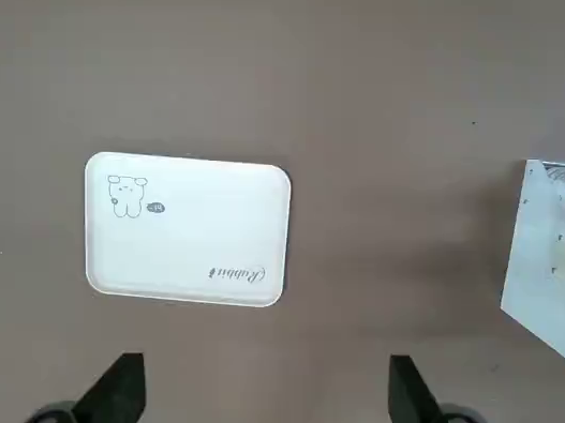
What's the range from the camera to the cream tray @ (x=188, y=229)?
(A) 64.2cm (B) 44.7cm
A
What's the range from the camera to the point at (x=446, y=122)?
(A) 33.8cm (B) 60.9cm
B
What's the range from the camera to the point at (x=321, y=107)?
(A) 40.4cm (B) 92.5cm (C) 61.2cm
C
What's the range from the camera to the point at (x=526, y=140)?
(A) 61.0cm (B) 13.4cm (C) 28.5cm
A
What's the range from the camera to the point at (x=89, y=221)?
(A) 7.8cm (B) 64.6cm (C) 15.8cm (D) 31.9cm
B
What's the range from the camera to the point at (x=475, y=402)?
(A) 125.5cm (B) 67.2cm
B
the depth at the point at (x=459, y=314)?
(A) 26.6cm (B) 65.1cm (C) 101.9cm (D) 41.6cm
B
